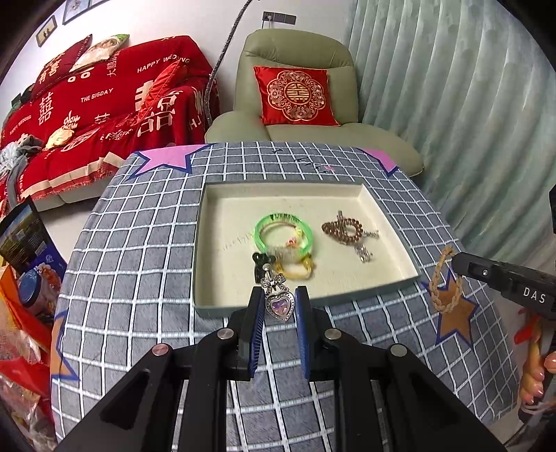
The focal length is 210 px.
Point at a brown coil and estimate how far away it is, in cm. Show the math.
Pixel: (342, 229)
Endpoints: (344, 245), (360, 223)
Apparent size = sqrt((360 - 344)^2 + (245 - 223)^2) = 27 px
Physical size ≈ 4.0 cm
Distance = focal length * physical size / apparent size = 210 * 4.0 / 27 = 31.1 cm
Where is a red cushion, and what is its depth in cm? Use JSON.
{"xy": [295, 94], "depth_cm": 90.7}
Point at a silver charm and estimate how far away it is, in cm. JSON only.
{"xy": [363, 252], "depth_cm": 30.2}
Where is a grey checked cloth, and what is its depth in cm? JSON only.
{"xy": [139, 264], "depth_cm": 24.7}
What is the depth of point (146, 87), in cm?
92.7
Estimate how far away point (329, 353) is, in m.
0.07
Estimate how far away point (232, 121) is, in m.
0.74
